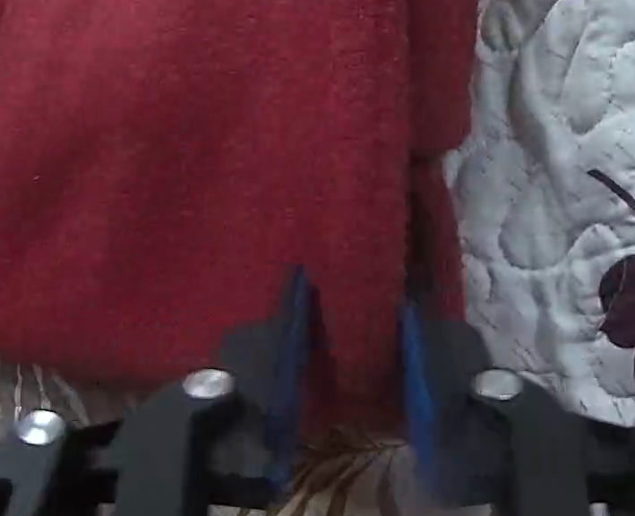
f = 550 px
Which of point (70, 51) and point (634, 391) is the camera farther from?
Answer:
Point (70, 51)
From where this photo was taken, how far away is point (99, 190)?
Answer:
18.1 centimeters
how far away is point (634, 391) from point (99, 190)
Answer:
17.2 centimeters
Please report the distance between the lens and point (167, 232).
Answer:
16.9 centimeters
How far off is point (227, 73) from whoever took this picture?
Answer:
15.8 centimeters
is the camera less than 10 centimeters away from point (338, 447)
Answer:
No
how far is point (167, 232) from point (227, 73) in real life
Answer:
5.3 centimeters
